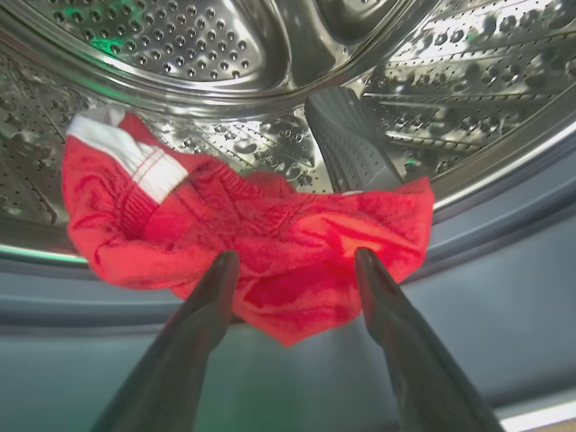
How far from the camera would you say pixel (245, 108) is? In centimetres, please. 35.6 centimetres
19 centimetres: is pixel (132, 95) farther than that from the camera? Yes
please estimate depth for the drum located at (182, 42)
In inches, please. 12.0 inches
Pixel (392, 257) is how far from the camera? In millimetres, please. 128 millimetres
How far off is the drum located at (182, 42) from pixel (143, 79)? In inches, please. 2.3 inches
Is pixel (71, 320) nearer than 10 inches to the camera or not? Yes
